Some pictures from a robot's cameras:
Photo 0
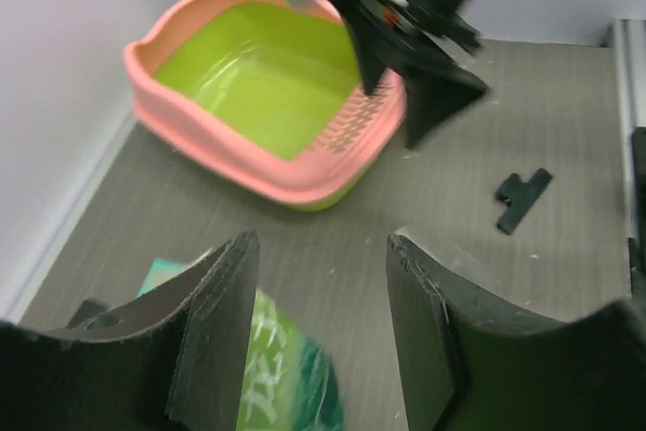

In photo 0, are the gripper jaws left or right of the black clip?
left
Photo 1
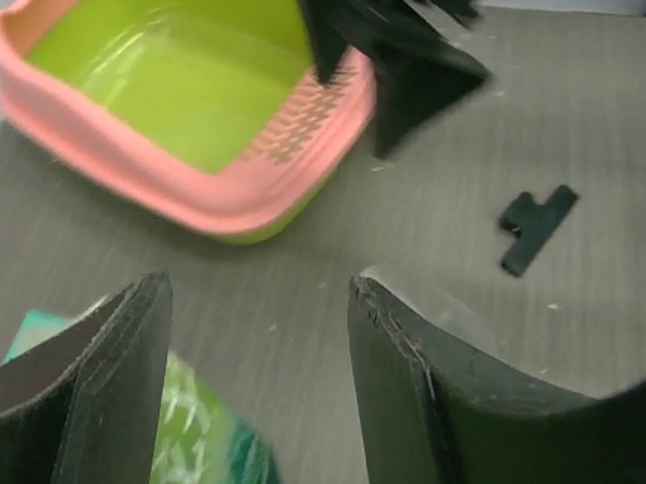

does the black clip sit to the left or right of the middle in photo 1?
right
